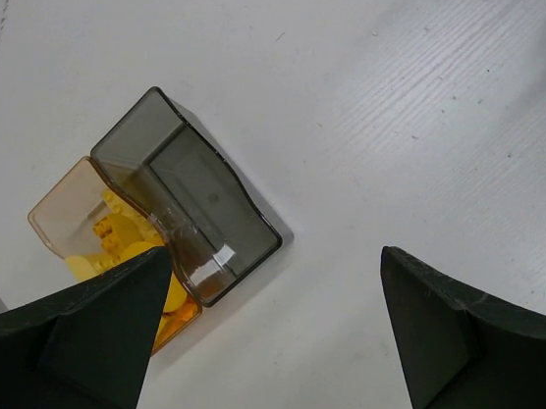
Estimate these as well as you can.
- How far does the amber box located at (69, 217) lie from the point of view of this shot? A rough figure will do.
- 36 cm
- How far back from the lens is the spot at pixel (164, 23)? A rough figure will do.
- 37 cm
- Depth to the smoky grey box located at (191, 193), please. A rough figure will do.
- 36 cm
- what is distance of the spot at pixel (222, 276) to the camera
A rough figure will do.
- 35 cm
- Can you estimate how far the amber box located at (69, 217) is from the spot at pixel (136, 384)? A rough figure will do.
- 29 cm
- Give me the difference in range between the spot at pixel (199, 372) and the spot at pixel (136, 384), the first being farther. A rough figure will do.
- 24 cm
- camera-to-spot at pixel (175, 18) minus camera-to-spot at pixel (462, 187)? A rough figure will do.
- 7 cm
